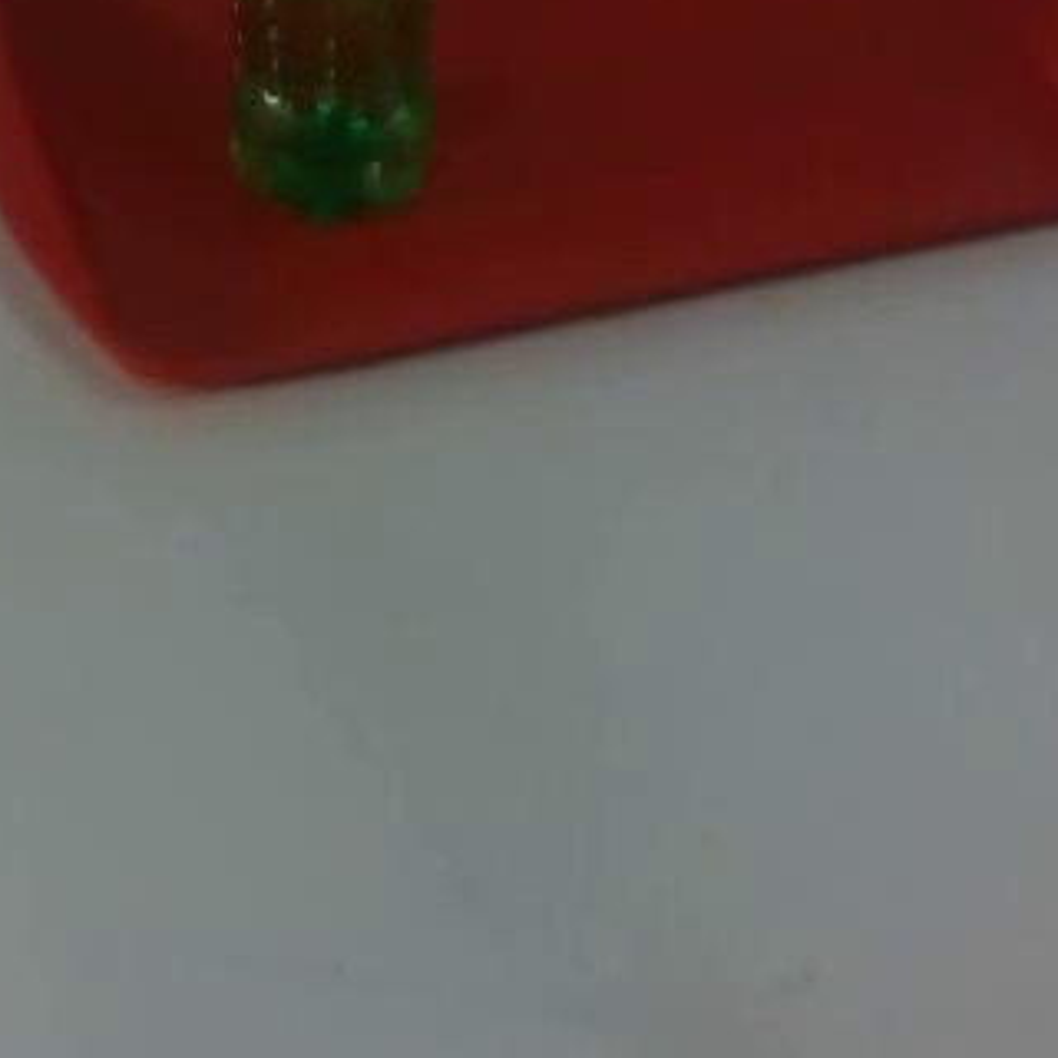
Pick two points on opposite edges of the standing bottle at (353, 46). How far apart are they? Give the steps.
Real size: about 5.8 cm
Endpoints: (233, 46), (431, 46)
Apparent size = 431 - 233 = 198 px
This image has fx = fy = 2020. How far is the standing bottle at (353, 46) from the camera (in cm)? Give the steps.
Depth = focal length * real size / apparent size = 2020 * 5.8 / 198 = 59.2 cm
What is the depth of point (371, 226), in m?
0.620
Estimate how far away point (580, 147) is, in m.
0.645
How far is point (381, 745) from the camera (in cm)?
50.0
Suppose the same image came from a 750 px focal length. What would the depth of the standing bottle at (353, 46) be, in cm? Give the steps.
Depth = focal length * real size / apparent size = 750 * 5.8 / 198 = 22.0 cm
